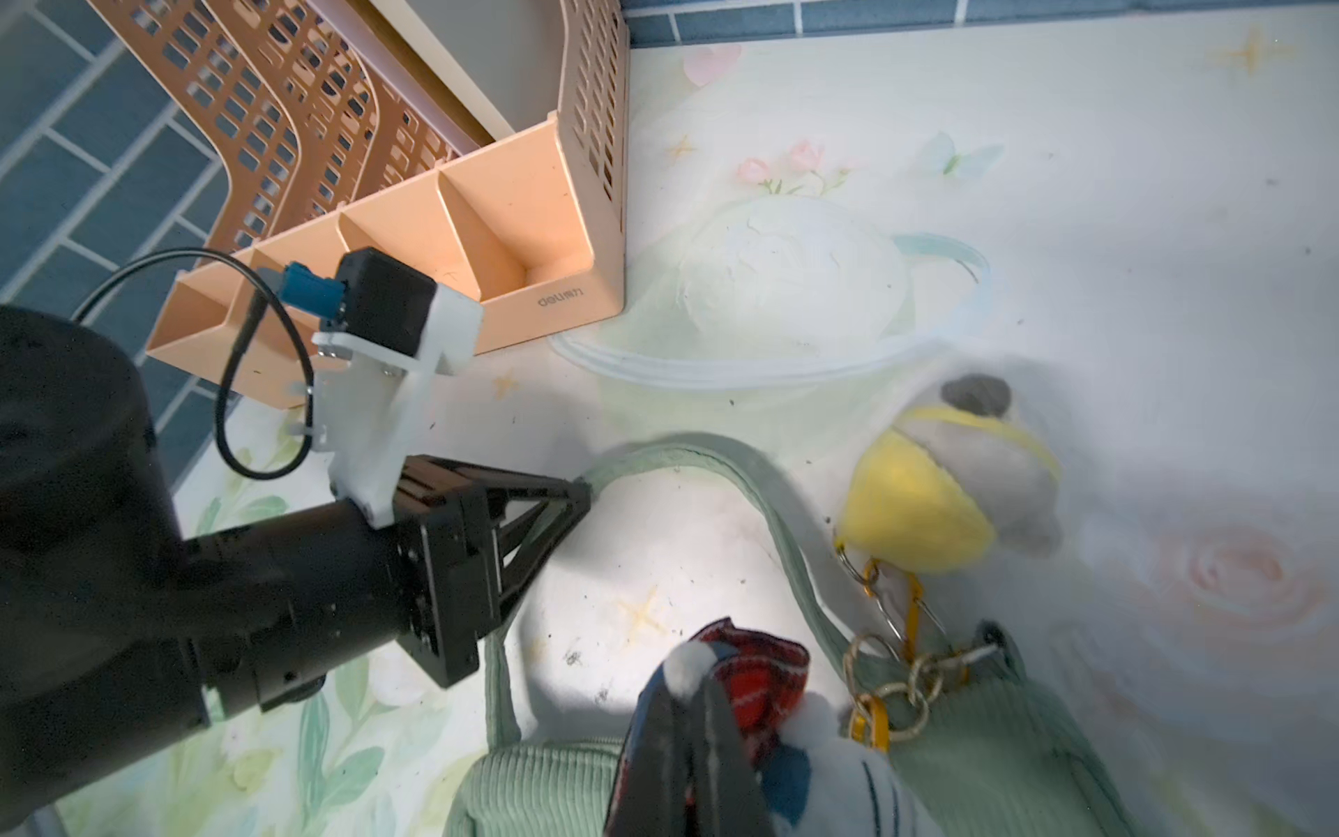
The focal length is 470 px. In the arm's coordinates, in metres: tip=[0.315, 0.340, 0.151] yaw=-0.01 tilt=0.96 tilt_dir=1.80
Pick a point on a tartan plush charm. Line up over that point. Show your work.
Tartan plush charm: at (761, 674)
Spot straight below the gripper: (777, 693)
Gap right in the picture ~ 0.017 m (as if seen from straight overhead; perspective puts the point's pixel left of the landing spot)
Gap up in the picture ~ 0.004 m
Picture right, in the arm's axes = (cos(yaw), sin(yaw)) = (cos(-0.01), sin(-0.01)) = (1.000, -0.010)
Picture up, in the arm's axes = (-sin(yaw), cos(yaw)) = (0.010, 1.000)
Move = gap right * picture right + gap up * picture up = 0.017 * (1.000, -0.010) + 0.004 * (0.010, 1.000) = (0.017, 0.004) m
New position = tip + move = (0.315, 0.340) + (0.017, 0.004) = (0.332, 0.344) m
Length of the move = sqrt(0.017**2 + 0.004**2) = 0.017 m
Lined up to begin with (within 0.02 m)? 0.017 < 0.02, so yes
